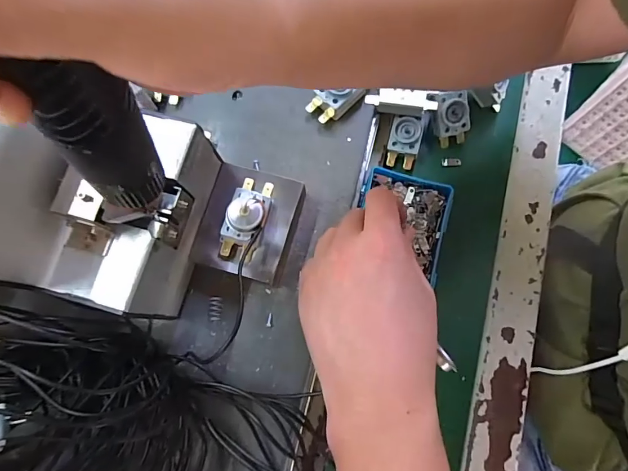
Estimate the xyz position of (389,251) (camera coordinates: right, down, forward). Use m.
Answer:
(0.041, 0.009, 0.216)

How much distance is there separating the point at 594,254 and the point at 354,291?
24.8cm

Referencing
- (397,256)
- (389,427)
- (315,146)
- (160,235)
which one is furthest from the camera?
(315,146)

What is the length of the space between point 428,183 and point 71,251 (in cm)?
26.4

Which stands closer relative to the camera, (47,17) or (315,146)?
(47,17)

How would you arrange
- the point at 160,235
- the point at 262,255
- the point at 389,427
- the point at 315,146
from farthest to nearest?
the point at 315,146 > the point at 262,255 > the point at 160,235 > the point at 389,427

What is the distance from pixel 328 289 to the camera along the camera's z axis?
0.218 metres

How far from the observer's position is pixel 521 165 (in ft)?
1.168

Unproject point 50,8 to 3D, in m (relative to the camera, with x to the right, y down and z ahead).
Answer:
(-0.053, -0.045, 0.080)

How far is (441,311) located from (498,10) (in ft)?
0.698

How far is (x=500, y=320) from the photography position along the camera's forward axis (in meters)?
0.325

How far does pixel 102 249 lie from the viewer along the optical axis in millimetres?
239

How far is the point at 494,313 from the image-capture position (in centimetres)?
32.6

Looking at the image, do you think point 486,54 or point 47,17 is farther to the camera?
point 486,54

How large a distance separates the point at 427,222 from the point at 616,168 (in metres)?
0.262

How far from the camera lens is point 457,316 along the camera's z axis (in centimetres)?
32.3

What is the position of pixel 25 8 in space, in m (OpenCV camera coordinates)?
(-0.056, -0.044, 0.078)

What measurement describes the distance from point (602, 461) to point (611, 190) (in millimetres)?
233

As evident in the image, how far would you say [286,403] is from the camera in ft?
0.909

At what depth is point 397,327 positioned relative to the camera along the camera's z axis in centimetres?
20.1

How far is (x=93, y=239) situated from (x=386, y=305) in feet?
0.576

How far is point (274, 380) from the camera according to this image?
0.292m
